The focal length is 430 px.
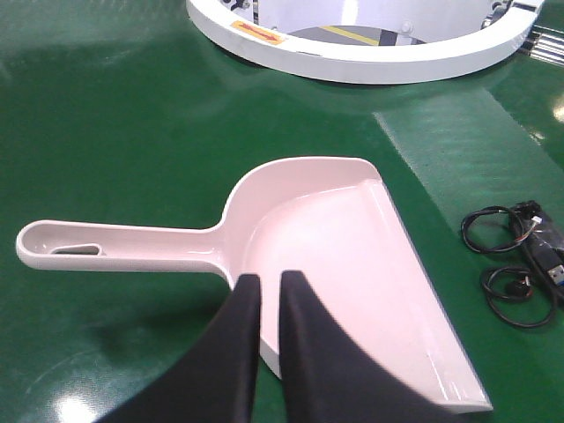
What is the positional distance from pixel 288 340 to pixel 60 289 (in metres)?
0.310

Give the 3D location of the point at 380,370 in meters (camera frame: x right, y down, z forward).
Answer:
(0.019, 0.030, 0.074)

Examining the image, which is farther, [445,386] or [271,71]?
[271,71]

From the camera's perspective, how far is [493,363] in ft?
1.011

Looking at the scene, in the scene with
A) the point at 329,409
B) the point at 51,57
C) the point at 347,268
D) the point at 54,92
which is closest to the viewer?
the point at 329,409

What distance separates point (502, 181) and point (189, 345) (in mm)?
337

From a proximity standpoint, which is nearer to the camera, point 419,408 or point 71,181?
point 419,408

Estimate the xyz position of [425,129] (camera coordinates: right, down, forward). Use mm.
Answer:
(179, -71, 495)

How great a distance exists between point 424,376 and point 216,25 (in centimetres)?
49.8

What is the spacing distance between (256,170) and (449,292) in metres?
0.183

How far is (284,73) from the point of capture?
1.887ft

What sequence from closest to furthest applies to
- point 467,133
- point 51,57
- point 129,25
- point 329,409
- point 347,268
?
point 329,409
point 347,268
point 467,133
point 51,57
point 129,25

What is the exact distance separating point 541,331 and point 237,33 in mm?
471

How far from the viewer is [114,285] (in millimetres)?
350

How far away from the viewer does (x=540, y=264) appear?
0.350 metres

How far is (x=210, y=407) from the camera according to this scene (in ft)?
0.209

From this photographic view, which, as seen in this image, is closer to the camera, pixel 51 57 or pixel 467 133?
pixel 467 133

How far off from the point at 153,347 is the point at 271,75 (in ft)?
1.246

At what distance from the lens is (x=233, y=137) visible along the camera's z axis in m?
0.485

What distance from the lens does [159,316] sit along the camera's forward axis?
33.2 cm

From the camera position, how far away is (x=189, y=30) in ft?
2.168

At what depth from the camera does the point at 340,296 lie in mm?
341

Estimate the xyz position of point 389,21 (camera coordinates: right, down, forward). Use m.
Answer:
(0.289, -0.403, 1.040)
